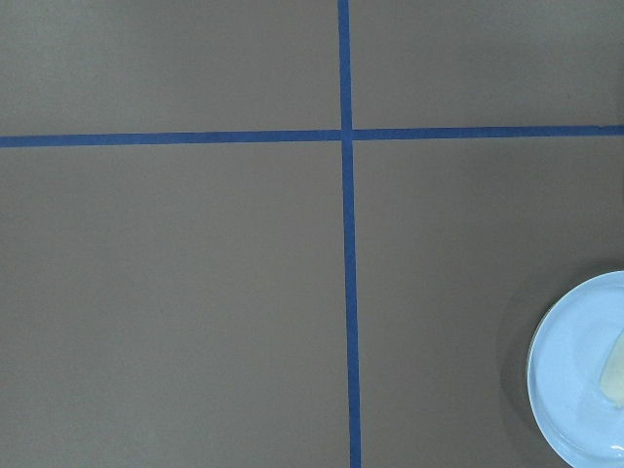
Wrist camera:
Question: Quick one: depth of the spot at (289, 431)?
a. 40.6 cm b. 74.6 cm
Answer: a

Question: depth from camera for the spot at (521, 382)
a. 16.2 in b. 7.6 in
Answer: a

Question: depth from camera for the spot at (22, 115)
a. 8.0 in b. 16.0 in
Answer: b

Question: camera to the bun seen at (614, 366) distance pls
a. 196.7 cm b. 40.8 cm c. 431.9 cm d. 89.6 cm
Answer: b

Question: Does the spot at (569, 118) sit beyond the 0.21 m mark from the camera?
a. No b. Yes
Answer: b

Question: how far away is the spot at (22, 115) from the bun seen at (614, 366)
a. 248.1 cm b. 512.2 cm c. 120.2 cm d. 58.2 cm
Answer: d

